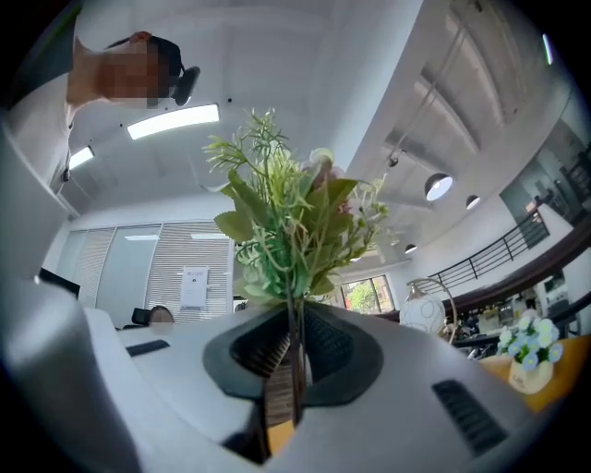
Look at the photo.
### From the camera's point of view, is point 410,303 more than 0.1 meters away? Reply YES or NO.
YES

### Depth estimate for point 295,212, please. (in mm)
103 millimeters.

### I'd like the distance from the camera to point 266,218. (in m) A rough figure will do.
Around 0.11 meters.

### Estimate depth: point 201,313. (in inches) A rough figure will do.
I'd say 46 inches.

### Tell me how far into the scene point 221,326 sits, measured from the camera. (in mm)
About 61 millimeters from the camera.

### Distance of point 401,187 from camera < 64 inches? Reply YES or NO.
NO

